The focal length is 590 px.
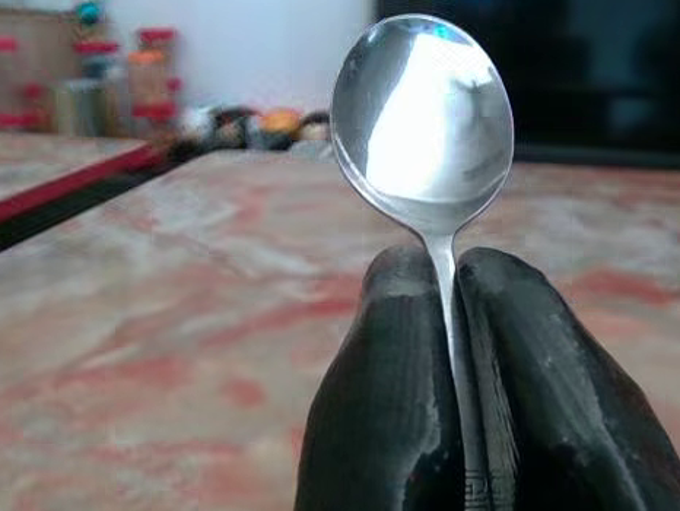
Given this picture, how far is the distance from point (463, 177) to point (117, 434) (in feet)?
0.729

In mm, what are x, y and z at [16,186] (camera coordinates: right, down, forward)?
(-352, -77, 667)

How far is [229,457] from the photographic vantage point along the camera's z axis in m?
0.257

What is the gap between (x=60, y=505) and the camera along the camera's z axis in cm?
23.7

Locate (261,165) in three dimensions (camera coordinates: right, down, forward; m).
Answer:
(-0.106, -0.123, 0.810)

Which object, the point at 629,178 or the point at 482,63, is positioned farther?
the point at 629,178

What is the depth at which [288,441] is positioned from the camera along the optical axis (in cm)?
26.5

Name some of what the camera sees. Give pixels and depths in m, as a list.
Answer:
- spoon [423,126]: 0.119 m

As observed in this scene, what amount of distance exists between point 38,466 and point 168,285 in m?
0.177

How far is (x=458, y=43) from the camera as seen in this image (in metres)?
0.121

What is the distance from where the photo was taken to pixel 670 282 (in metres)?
0.404

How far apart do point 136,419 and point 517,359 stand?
254 mm

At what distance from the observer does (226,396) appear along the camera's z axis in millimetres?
298

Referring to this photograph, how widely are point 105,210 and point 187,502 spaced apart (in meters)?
0.407

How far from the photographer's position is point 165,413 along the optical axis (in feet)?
0.941

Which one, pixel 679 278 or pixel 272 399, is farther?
pixel 679 278

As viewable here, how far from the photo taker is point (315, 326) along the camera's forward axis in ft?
1.184

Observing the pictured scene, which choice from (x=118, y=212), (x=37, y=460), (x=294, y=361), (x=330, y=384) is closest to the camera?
(x=330, y=384)
